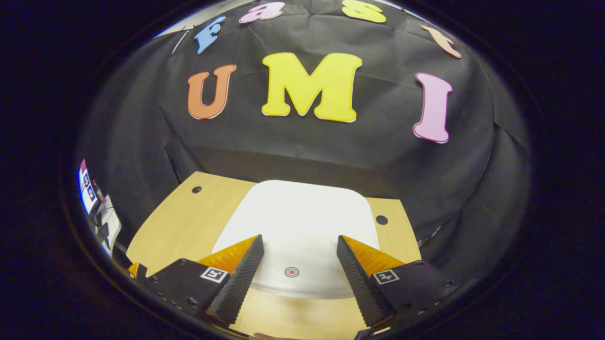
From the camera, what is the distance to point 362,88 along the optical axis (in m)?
0.394

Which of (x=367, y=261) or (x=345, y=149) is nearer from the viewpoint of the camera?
(x=367, y=261)

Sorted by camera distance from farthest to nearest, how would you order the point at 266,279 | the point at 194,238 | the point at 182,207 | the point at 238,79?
1. the point at 182,207
2. the point at 238,79
3. the point at 194,238
4. the point at 266,279

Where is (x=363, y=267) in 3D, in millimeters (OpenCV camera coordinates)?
(43, 76, 85)

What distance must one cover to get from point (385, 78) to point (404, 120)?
0.182 meters

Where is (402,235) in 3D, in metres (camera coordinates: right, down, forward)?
(0.385, 0.268, 0.452)

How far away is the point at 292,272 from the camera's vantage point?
127 mm

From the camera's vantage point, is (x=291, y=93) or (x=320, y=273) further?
(x=291, y=93)

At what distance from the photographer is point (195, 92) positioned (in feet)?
1.590

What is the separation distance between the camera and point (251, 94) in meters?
0.489

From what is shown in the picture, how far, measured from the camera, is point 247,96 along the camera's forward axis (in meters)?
0.494

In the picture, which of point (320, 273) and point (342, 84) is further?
point (342, 84)

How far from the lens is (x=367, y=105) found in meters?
0.422

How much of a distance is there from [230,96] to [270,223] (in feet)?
2.005

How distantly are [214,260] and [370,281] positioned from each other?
11.1 centimetres

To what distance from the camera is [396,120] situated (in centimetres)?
41.2

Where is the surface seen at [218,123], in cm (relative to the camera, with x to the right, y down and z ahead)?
(-39.1, -27.1, 56.7)

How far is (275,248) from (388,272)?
0.422 ft

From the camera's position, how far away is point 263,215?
20.1cm

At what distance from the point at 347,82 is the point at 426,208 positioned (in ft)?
2.467

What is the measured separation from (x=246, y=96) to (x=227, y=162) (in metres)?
0.378

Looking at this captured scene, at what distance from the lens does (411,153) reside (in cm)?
45.5

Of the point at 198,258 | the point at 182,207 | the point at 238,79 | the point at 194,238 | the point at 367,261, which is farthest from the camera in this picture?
the point at 182,207
